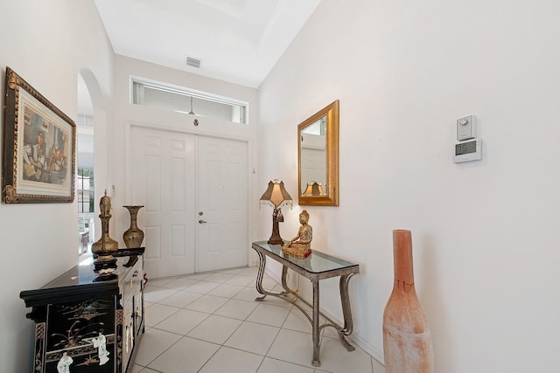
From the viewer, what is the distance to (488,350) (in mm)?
1114

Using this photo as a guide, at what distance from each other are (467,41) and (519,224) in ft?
3.13

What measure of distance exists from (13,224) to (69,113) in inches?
40.7

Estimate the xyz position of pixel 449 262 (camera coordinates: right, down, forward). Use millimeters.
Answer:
(941, 423, 1280)

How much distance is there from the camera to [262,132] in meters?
3.91

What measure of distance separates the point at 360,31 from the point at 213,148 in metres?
2.71

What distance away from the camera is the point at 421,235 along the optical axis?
143 cm

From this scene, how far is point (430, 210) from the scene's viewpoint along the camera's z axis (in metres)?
1.38

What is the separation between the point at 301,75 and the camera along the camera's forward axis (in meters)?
2.80

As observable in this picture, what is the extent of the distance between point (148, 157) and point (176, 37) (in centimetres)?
167

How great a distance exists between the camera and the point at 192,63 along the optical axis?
3459mm

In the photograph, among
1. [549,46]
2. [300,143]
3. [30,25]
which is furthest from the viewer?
[300,143]

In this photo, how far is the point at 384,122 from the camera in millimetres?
1688

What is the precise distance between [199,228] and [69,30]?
273 cm

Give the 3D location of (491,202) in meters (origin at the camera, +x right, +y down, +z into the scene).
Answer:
(1.02, 0.08, 1.11)

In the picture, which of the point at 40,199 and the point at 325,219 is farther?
the point at 325,219

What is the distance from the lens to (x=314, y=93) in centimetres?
254

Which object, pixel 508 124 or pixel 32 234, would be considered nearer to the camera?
pixel 508 124

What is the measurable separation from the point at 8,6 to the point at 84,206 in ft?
16.9

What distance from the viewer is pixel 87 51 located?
2111 millimetres

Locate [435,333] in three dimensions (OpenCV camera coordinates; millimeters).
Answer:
(910, 861, 1349)

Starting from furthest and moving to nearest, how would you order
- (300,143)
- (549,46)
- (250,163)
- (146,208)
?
(250,163)
(146,208)
(300,143)
(549,46)

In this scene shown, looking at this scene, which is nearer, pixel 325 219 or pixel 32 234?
pixel 32 234
